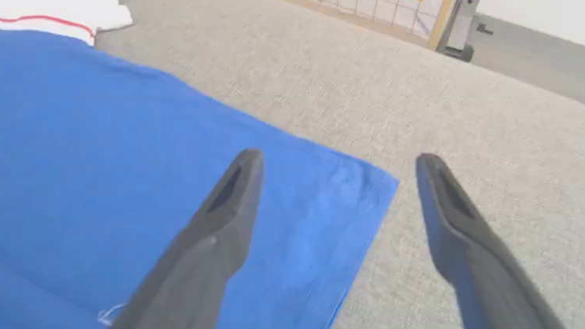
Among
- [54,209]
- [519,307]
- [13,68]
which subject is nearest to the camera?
[519,307]

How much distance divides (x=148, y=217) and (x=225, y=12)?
242mm

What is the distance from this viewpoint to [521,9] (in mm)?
895

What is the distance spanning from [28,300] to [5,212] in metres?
0.062

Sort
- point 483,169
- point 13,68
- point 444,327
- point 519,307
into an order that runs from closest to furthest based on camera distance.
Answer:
point 519,307, point 444,327, point 483,169, point 13,68

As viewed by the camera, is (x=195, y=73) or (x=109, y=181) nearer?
(x=109, y=181)

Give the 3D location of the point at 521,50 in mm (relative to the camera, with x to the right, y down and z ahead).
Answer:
(622, -308, 986)

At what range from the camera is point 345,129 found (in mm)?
306

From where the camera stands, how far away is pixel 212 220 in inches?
3.35

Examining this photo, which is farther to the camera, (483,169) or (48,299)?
(483,169)

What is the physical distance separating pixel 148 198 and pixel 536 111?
336 millimetres

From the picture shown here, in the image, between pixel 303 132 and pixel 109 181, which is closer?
pixel 109 181

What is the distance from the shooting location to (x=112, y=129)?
0.293 meters

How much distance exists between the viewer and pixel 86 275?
23.6 cm

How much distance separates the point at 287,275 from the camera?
0.237 metres

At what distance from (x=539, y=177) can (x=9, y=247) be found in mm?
364

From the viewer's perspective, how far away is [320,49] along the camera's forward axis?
376mm

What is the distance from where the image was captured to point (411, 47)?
39.9cm

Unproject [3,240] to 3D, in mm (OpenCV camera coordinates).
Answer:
(-172, 45, 248)

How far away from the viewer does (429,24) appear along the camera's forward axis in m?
0.858

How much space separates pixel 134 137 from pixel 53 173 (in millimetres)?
55

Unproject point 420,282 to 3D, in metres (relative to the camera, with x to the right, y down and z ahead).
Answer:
(0.077, 0.071, 0.237)

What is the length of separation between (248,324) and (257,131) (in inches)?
5.28
